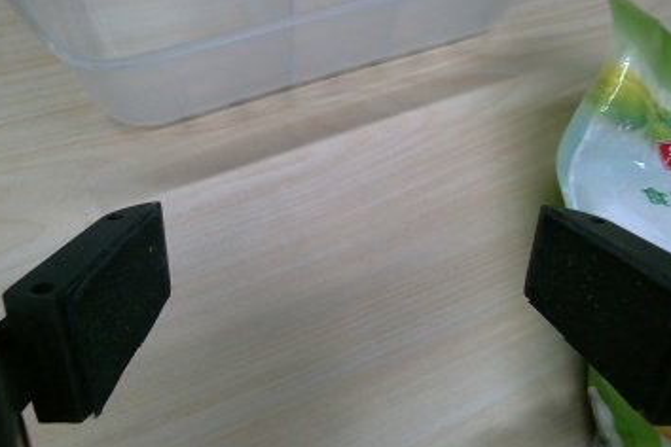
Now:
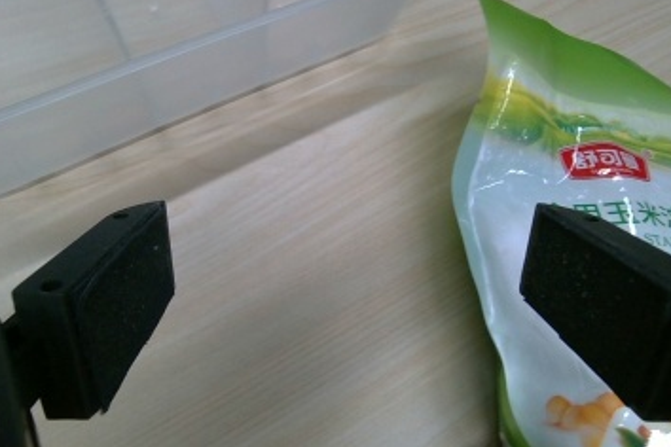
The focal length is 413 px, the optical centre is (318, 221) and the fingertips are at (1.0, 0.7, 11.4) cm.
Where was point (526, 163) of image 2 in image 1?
[627, 148]
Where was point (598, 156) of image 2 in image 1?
out of view
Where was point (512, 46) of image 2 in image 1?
[630, 38]
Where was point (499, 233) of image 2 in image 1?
[598, 208]
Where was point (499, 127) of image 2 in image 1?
[608, 111]
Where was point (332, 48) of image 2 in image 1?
[443, 34]
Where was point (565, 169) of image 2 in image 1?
[662, 160]
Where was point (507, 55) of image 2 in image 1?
[626, 44]
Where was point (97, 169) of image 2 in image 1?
[231, 116]
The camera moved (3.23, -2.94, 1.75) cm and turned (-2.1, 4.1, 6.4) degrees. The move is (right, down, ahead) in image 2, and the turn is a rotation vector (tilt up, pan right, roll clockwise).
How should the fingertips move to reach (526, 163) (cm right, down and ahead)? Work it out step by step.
In image 1: (627, 148)
Lens distortion: small
Corrected for the turn = (627, 148) rotated by (2.1, -4.1, -6.4) degrees = (575, 105)
Shift in y = 105 - 163 = -58 px
Pixels from centre = 105 - 221 = -116 px
Depth = (focal length · move down - pixels from centre · move ahead) / shift = (413 · (-2.94) - (-116) · 1.75) / (-58) = (-1214.22 - (-203)) / (-58) = -1011.22 / (-58) = 17.4 cm
Right of the camera = (x - centre x) · depth / focal length = (526 - 318) · 17.4 / 413 = 8.8 cm
Down from the camera = (y - centre y) · depth / focal length = (163 - 221) · 17.4 / 413 = -2.4 cm
Offset = (right, down, depth) - fingertips = (8.8, -2.4, 17.4) - (1.0, 0.7, 11.4) = (7.8, -3.1, 6.0) cm
Between the fingers? no
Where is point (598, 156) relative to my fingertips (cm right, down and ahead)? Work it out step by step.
In image 1: out of view, so can't triangulate
Depth by eye ≈ 17.9 cm
Right of the camera = (x - centre x) · depth / focal length = (598 - 318) · 17.9 / 413 = 12.1 cm
Down from the camera = (y - centre y) · depth / focal length = (156 - 221) · 17.9 / 413 = -2.8 cm
Offset = (right, down, depth) - fingertips = (12.1, -2.8, 17.9) - (1.0, 0.7, 11.4) = (11.1, -3.5, 6.5) cm
Between the fingers? no
